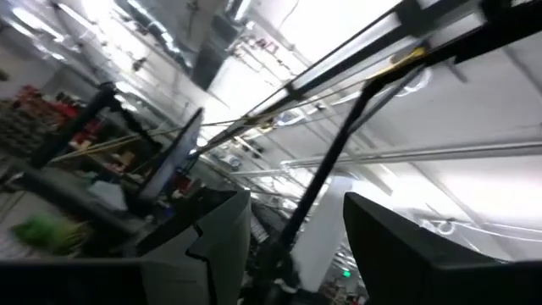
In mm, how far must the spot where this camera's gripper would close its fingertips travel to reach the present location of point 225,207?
32

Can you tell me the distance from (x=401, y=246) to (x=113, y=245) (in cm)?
118.2

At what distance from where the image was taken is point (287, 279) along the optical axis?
535 mm

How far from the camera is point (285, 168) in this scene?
228.89 inches

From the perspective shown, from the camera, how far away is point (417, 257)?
61mm

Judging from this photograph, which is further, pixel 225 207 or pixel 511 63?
pixel 511 63

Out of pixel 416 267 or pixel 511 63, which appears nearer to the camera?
pixel 416 267

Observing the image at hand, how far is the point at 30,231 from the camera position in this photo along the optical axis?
56.4 cm

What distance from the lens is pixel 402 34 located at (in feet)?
5.84

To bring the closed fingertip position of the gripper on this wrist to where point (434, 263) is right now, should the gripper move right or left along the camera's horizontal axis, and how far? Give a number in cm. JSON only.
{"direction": "right", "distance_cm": 2.3}

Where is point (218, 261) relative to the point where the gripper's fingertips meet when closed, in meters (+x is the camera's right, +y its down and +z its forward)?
(-0.023, 0.006, -0.045)

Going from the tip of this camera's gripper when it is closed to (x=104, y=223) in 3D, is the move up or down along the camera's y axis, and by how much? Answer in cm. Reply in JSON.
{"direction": "down", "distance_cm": 23.5}

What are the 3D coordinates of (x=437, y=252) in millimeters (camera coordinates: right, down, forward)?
(36, 22, 60)

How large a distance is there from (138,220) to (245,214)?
1.38 m

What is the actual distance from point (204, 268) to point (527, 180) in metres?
4.32

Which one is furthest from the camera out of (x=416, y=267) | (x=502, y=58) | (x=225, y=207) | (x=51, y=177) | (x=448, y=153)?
(x=448, y=153)

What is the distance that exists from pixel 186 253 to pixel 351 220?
62 mm

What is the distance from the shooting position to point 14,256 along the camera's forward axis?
52.2 centimetres

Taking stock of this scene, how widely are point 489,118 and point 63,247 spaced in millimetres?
3570

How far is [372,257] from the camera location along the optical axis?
3.26 inches

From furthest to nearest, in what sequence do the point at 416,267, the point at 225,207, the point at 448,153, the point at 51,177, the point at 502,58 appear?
the point at 448,153
the point at 502,58
the point at 51,177
the point at 225,207
the point at 416,267

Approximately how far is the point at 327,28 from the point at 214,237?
310.7cm

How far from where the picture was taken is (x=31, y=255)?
53.5cm

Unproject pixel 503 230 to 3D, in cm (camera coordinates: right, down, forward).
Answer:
(337.8, 110.5, 398.3)

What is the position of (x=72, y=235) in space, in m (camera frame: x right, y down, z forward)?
(-0.447, 0.177, 0.604)

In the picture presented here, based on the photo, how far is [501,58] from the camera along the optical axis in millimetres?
2347

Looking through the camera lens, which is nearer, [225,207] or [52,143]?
[225,207]
